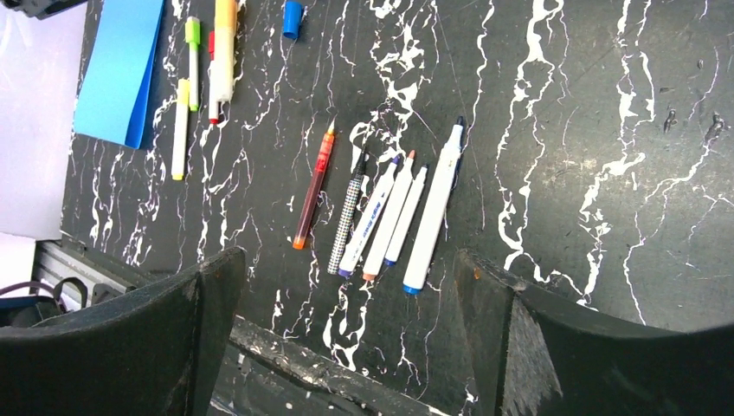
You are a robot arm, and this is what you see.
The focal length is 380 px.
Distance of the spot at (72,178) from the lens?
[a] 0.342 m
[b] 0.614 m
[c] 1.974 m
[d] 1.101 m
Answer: b
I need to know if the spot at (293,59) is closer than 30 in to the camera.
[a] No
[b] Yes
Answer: b
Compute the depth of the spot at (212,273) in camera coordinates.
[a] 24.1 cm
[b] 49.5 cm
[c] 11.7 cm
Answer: c
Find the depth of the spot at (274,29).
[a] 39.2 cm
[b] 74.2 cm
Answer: a
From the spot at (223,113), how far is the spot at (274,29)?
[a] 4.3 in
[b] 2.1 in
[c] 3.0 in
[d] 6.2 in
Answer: a
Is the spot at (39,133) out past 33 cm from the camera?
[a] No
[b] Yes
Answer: b
